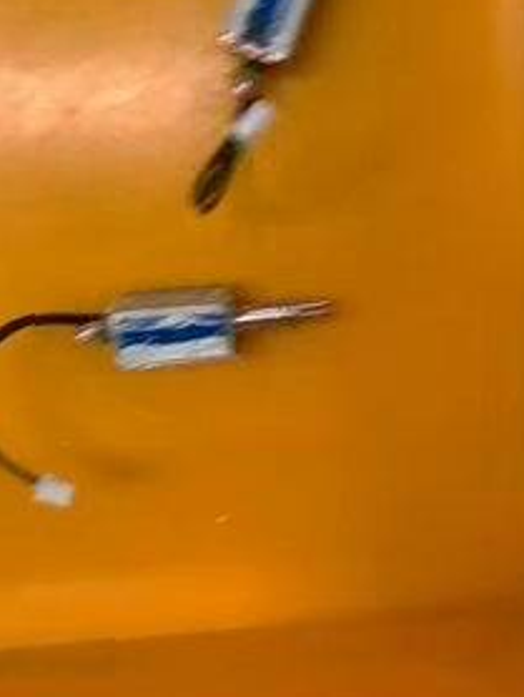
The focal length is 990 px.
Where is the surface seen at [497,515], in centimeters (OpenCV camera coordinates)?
(6.3, 4.4, 25.6)

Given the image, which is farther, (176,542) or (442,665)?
(176,542)

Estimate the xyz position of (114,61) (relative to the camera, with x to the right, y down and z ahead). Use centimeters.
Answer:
(-3.4, -6.7, 24.8)

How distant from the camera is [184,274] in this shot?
0.254 metres

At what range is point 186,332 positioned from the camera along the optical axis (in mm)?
242

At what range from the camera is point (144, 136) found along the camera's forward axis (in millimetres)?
250

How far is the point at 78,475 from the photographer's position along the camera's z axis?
0.264m

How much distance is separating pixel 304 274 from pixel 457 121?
0.052 meters

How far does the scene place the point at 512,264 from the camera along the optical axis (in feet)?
0.809

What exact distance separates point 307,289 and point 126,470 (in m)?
0.067

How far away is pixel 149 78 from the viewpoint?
248 millimetres

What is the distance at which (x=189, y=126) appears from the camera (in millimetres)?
249

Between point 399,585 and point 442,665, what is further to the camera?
point 399,585

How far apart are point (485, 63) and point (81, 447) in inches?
5.49

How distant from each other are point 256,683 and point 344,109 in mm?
143

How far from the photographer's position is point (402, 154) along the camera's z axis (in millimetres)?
246

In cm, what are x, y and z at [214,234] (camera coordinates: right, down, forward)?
(-1.1, -2.8, 25.2)

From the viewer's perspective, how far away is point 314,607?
0.865 feet
